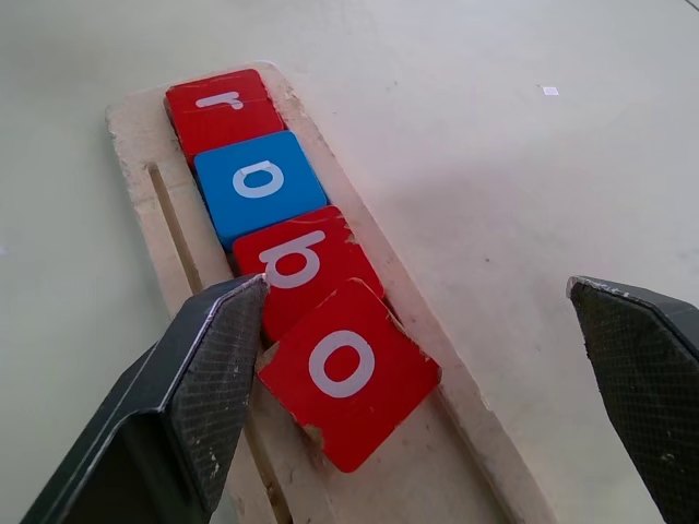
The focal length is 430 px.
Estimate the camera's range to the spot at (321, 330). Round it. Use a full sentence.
Measured from the camera, the spot at (321, 330) is 10 centimetres away.

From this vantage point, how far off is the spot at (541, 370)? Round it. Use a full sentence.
The distance from the camera to the spot at (541, 370) is 11 centimetres.

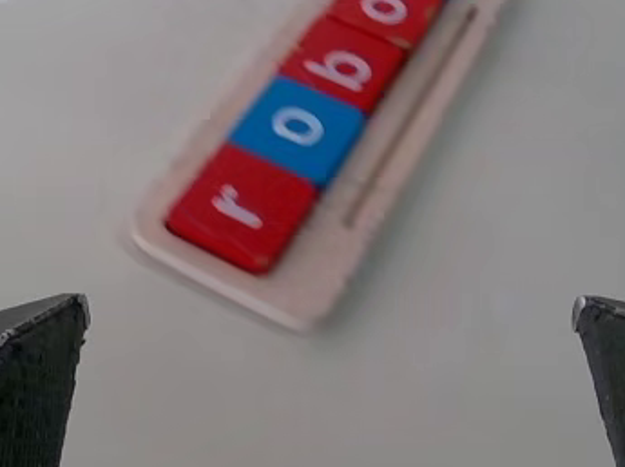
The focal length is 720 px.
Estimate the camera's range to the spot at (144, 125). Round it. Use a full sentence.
Measured from the camera, the spot at (144, 125) is 21 centimetres away.

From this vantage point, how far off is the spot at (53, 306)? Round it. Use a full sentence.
The distance from the camera to the spot at (53, 306) is 9 centimetres.

